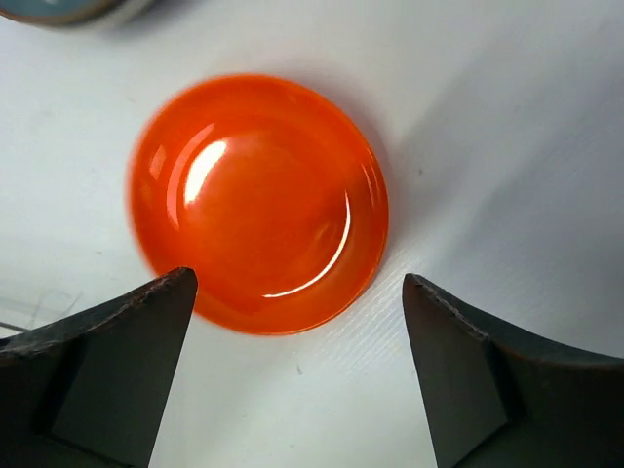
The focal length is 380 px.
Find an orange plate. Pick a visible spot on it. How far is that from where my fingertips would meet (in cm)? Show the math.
Where the fingertips would meet: pixel (296, 280), depth ~ 14.9 cm
Orange plate: pixel (256, 187), depth ~ 23.2 cm
Forward = object depth - fingertip depth = 23.2 - 14.9 = 8.3 cm
Right of the fingertips ~ -2.7 cm
Down from the fingertips ~ -4.7 cm
Distance = sqrt(forward**2 + right**2 + down**2) = sqrt(8.3**2 + (-2.7)**2 + (-4.7)**2) = 9.9 cm
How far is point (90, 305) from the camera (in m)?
0.309
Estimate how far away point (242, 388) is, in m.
0.269
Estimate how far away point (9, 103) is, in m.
0.305
